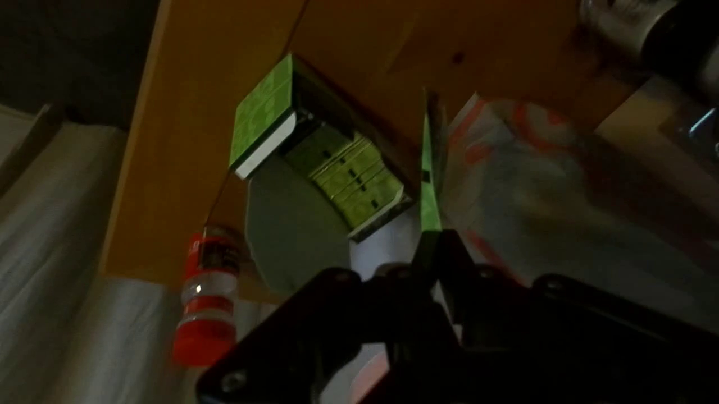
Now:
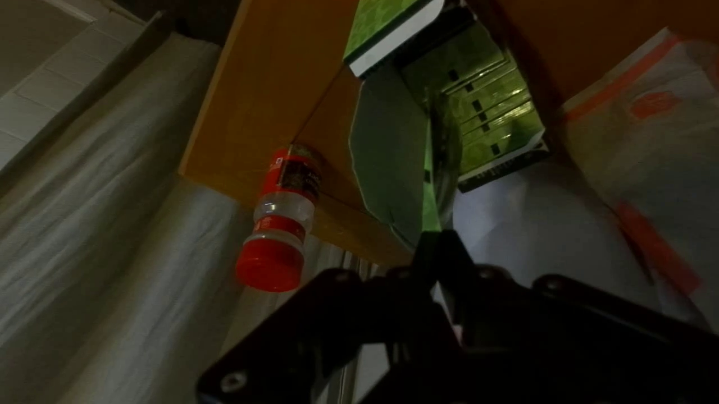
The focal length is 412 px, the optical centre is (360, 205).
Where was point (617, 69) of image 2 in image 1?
[450, 125]
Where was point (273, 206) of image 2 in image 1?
[198, 288]
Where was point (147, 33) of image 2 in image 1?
[36, 129]
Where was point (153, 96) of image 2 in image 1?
[54, 191]
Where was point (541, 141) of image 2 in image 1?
[404, 195]
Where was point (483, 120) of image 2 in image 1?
[360, 183]
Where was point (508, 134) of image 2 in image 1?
[380, 192]
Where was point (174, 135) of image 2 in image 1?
[85, 226]
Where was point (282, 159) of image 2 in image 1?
[198, 242]
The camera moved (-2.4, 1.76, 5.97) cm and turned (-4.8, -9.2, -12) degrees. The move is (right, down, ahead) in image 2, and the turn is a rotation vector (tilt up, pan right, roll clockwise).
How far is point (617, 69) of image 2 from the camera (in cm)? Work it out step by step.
Same point in image 1: (450, 125)
Lens distortion: small
With the camera's turn undone = (450, 125) rotated by (4.8, 9.2, 12) degrees = (544, 113)
Disparity in x = 544 - 617 = -73 px
Pixels from centre = 544 - 360 = 184 px
Depth = (focal length * move right - pixels from centre * move ahead) / disparity = (412 * (-2.4) - 184 * 5.97) / (-73) = (-988.8 - 1098.48) / (-73) = -2087.28 / (-73) = 28.6 cm
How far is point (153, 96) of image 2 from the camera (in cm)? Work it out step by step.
Same point in image 1: (54, 191)
Lens distortion: small
With the camera's turn undone = (54, 191) rotated by (4.8, 9.2, 12) degrees = (155, 108)
Disparity in y = 108 - 96 = 12 px
Pixels from centre = 108 - 205 = -97 px
Depth = (focal length * move down - pixels from centre * move ahead) / disparity = (412 * 1.76 - (-97) * 5.97) / 12 = (725.12 - (-579.09)) / 12 = 1304.21 / 12 = 108.7 cm
